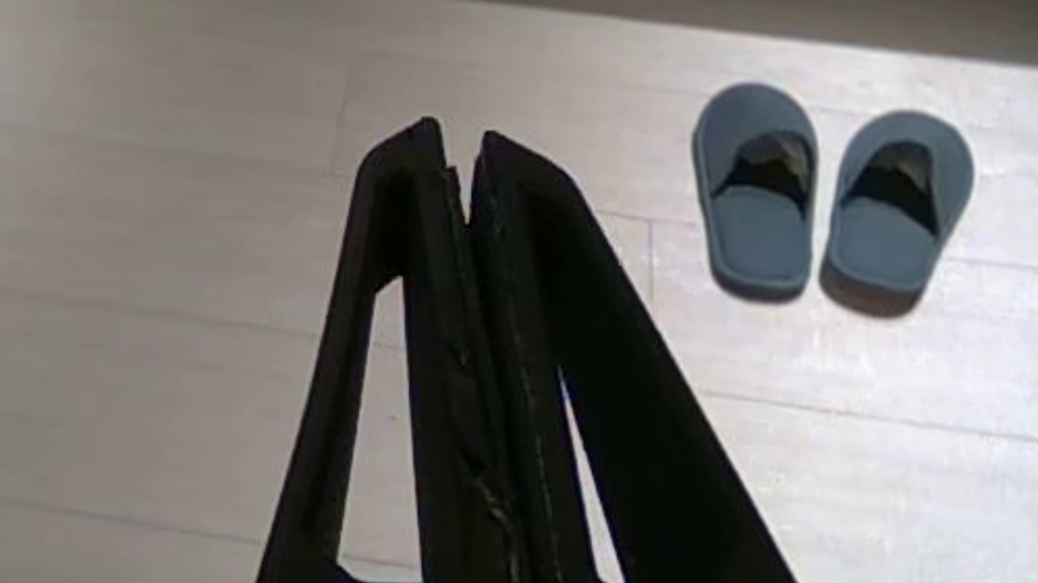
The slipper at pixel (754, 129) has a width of 9.6 centimetres.
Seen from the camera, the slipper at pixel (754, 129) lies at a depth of 118.0 centimetres.
